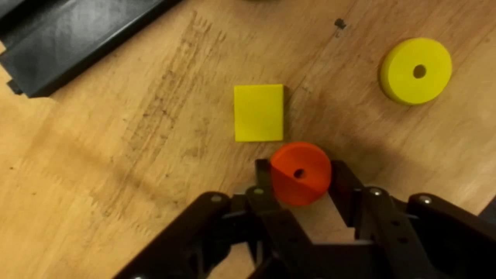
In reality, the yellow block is 2.8 cm wide.
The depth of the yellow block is 15.9 cm.
